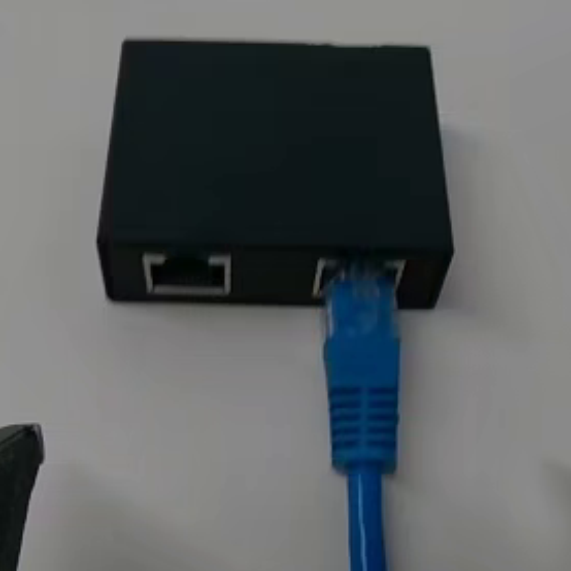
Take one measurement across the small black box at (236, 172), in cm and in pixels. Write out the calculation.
True size ≈ 5.5 cm
Edges: (107, 169), (443, 178)
Size in pixels = √((443 − 107)² + (178 − 169)²) = 336 px
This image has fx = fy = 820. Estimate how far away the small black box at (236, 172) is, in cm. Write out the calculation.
Depth = focal length × true size / size in pixels = 820 × 5.5 / 336 = 13.4 cm
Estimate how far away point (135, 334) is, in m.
0.139
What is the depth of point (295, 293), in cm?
13.7
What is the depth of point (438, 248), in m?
0.126
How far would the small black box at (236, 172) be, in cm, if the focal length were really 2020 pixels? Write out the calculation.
Depth = focal length × true size / size in pixels = 2020 × 5.5 / 336 = 33.1 cm
